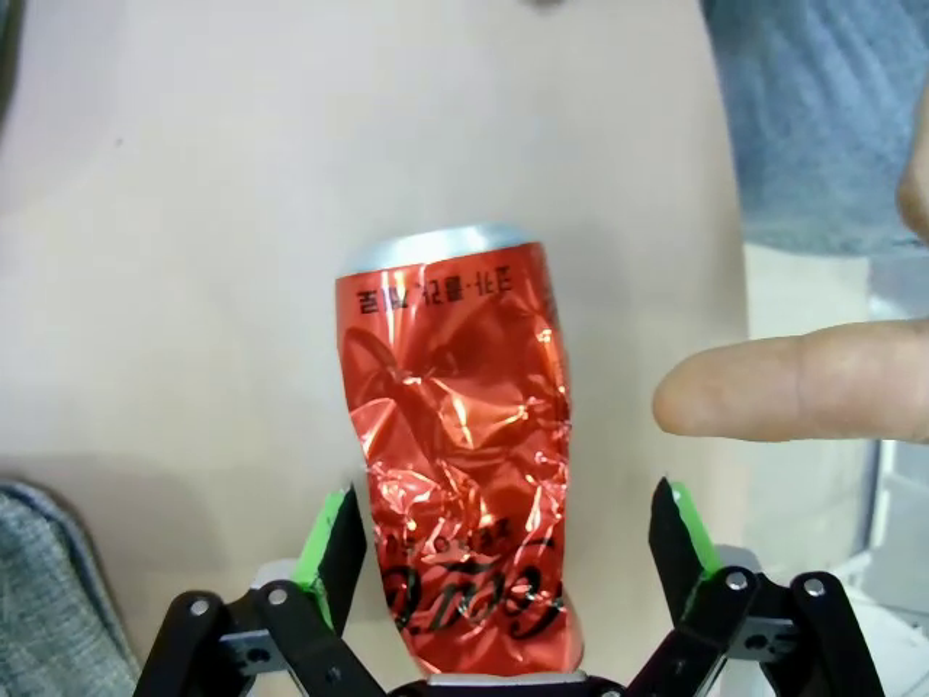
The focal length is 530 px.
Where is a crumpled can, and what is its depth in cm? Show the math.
Position in the image: (456, 437)
Edge pixels: (367, 470), (567, 443)
Apparent size = √((567 - 367)² + (470 - 443)²) = 202 px
Real size ≈ 4.5 cm
Distance from the camera = focal length × real size / apparent size = 530 × 4.5 / 202 = 11.8 cm
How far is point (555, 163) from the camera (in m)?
0.15
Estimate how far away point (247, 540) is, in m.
0.15
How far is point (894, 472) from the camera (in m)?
1.22
